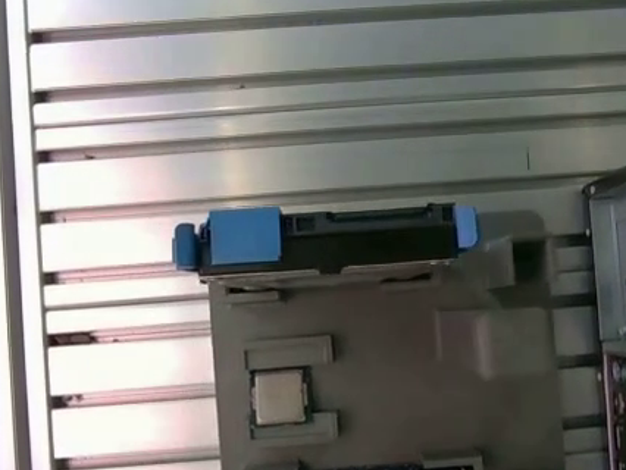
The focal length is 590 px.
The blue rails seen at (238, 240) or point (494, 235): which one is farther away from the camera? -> point (494, 235)
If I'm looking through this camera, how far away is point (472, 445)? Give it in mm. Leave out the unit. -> 356
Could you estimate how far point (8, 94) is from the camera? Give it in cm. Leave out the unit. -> 40.6
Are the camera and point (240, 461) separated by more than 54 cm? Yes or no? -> No.
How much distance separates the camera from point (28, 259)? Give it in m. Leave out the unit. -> 0.386
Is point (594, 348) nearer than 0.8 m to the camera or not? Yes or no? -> Yes.
